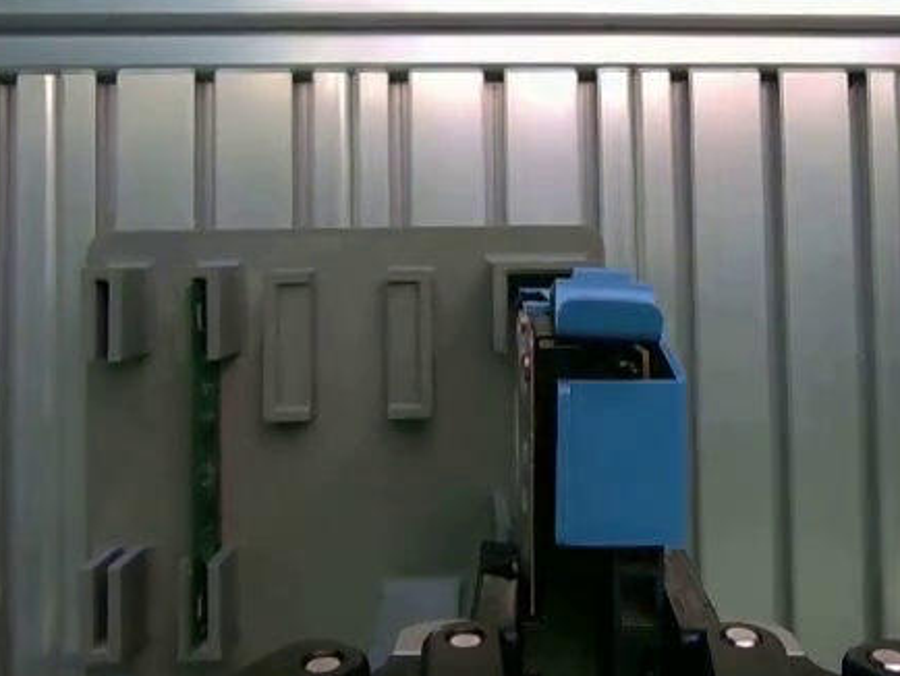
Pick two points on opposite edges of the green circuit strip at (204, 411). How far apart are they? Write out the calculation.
Real size ≈ 13.2 cm
Edges: (204, 282), (206, 637)
Size in the image = √((206 - 204)² + (637 - 282)²) = 355 px
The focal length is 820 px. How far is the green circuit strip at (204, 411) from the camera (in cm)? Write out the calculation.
Distance = focal length × real size / size in the image = 820 × 13.2 / 355 = 30.5 cm
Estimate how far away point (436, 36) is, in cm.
34.4
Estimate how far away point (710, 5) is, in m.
0.351
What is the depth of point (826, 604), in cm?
34.8
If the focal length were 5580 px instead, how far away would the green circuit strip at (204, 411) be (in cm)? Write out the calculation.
Distance = focal length × real size / size in the image = 5580 × 13.2 / 355 = 207.5 cm
